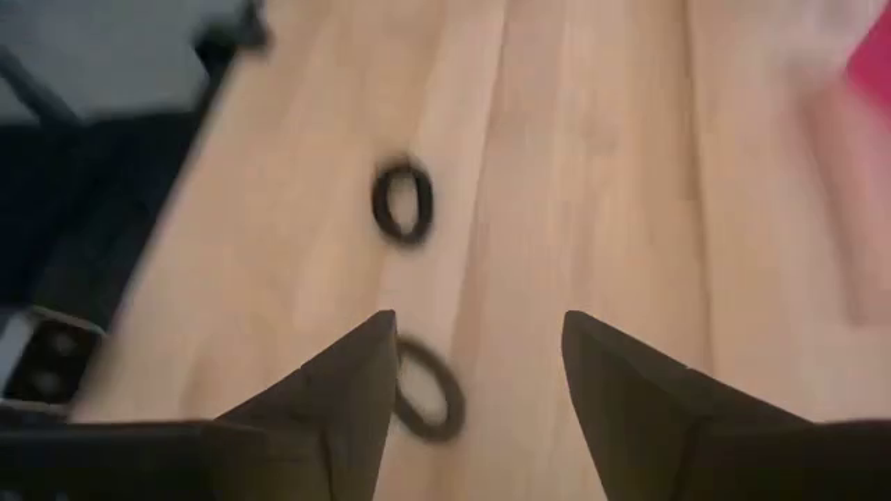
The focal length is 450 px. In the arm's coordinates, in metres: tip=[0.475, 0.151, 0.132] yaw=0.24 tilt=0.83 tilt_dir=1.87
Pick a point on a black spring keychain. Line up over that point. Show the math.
Black spring keychain: at (437, 432)
Going straight down, the gripper lands at: (478, 410)
Offset right in the image: about -0.021 m
Offset up in the image: about -0.011 m
Image right, in the arm's axes = (cos(yaw), sin(yaw)) = (cos(0.24), sin(0.24)) = (0.971, 0.238)
Image up, in the arm's axes = (-sin(yaw), cos(yaw)) = (-0.238, 0.971)
Move = offset right * image right + offset up * image up = -0.021 * (0.971, 0.238) + (-0.011) * (-0.238, 0.971) = (-0.018, -0.016) m
New position = tip + move = (0.475, 0.151) + (-0.018, -0.016) = (0.457, 0.135) m
Length of the move = sqrt((-0.018)^2 + (-0.016)^2) = 0.024 m
Lined up to begin with (within 0.02 m)? 0.024 >= 0.02, so no
